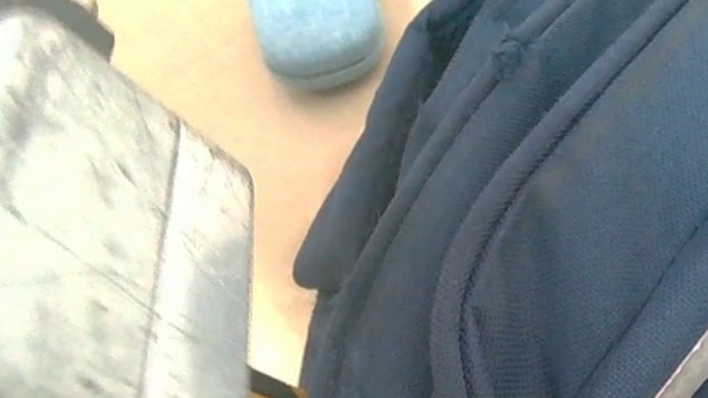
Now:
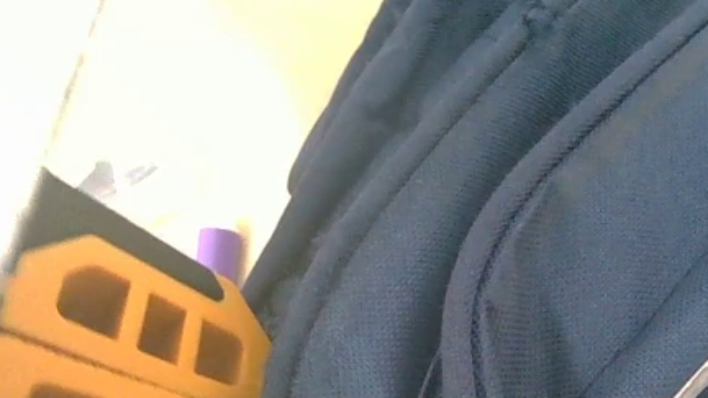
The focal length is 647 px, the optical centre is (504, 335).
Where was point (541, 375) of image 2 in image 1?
moved
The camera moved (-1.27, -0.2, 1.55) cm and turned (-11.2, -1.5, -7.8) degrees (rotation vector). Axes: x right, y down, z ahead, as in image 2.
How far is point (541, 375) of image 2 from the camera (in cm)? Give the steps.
Same point in image 1: it moved, so can't triangulate
Depth by eye ≈ 10.7 cm
